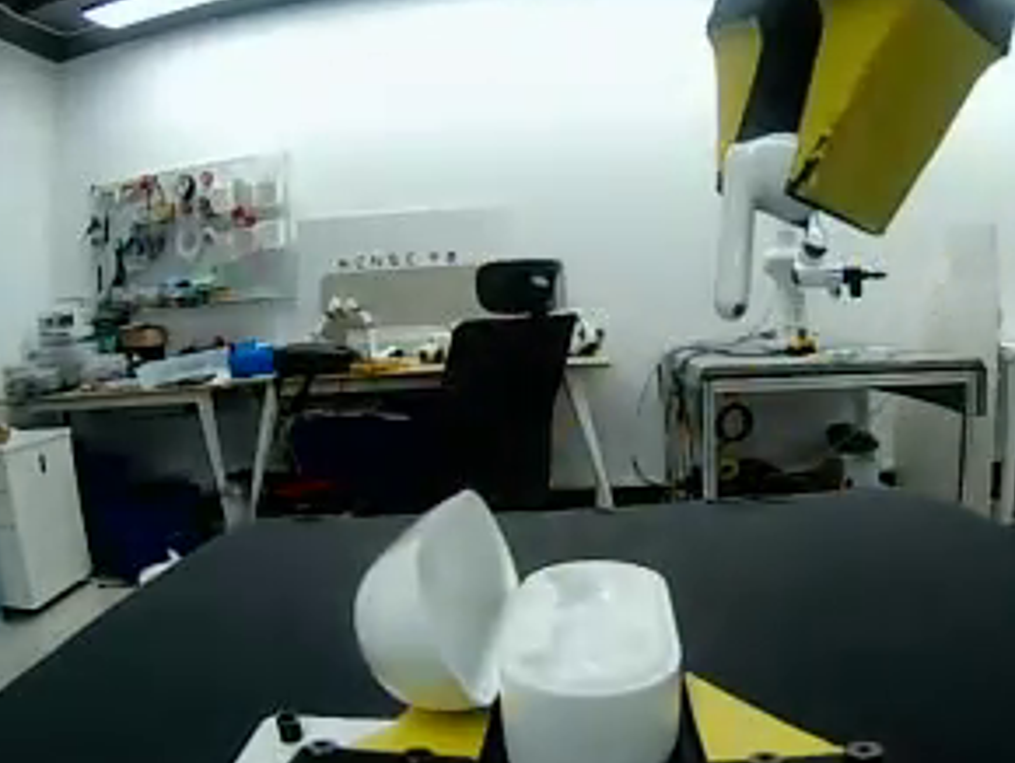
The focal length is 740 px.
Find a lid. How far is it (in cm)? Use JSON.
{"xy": [442, 593], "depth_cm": 10.7}
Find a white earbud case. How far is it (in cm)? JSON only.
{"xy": [593, 722], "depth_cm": 9.1}
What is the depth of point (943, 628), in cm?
38.6
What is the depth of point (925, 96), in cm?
9.7
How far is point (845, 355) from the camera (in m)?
2.279
